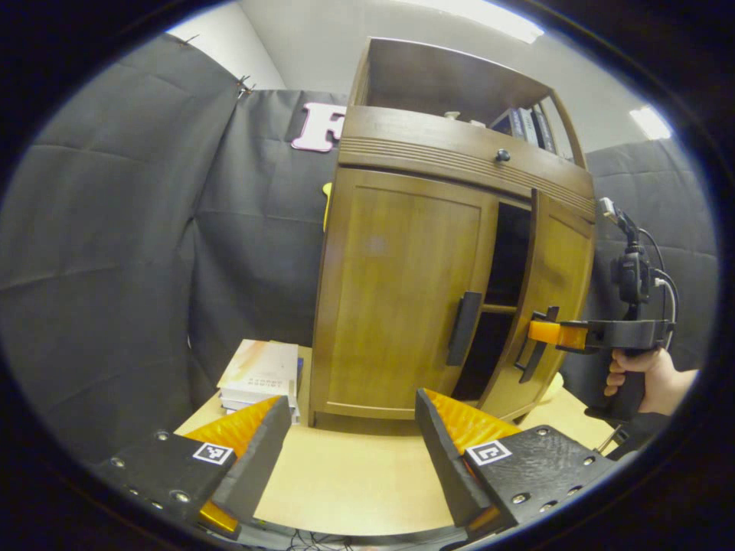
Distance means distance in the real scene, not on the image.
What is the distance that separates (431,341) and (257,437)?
5.94 inches

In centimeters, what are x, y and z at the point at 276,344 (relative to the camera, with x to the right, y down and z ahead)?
(-12.0, 10.5, 29.8)

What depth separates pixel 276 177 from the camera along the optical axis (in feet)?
1.44

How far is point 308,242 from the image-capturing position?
0.46 metres

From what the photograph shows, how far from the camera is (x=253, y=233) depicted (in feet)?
1.39

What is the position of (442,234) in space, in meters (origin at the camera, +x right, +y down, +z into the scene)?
(0.057, -0.035, 0.177)

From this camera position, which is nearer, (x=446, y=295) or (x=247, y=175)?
(x=446, y=295)

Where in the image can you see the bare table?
[353,490]

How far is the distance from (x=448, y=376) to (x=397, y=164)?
0.21 m

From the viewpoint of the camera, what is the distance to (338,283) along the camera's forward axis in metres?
0.18

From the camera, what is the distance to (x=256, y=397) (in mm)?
181

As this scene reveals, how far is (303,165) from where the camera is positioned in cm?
46.2

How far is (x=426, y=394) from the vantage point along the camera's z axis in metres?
0.12

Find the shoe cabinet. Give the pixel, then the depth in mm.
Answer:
(429, 268), 181 mm

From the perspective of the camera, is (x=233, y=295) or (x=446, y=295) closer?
(x=446, y=295)

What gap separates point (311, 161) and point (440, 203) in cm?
40.9

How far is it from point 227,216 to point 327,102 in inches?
18.00

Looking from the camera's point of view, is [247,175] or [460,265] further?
[247,175]

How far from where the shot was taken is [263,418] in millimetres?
94
